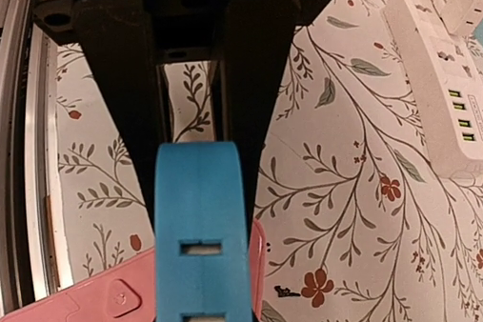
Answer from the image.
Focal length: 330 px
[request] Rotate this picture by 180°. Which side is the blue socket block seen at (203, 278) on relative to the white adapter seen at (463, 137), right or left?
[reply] Right.
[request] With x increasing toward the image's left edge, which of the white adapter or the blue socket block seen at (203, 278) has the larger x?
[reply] The blue socket block.
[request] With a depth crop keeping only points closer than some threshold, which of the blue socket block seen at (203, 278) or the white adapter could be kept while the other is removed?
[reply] The blue socket block.
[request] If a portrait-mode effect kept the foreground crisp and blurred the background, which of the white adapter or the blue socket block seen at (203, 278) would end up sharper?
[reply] The blue socket block.
